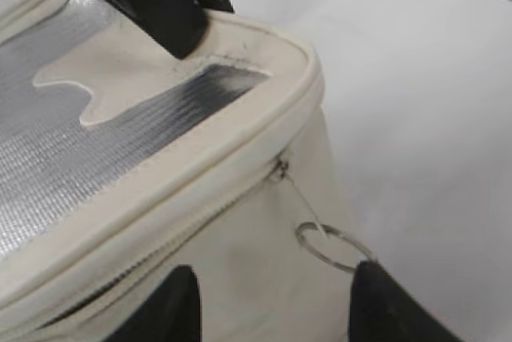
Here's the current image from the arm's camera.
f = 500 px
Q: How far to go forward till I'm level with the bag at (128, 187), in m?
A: 0.025 meters
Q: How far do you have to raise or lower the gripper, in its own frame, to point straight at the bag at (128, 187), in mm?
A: up: 21 millimeters
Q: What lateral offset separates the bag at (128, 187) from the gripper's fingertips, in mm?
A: left: 39 millimeters
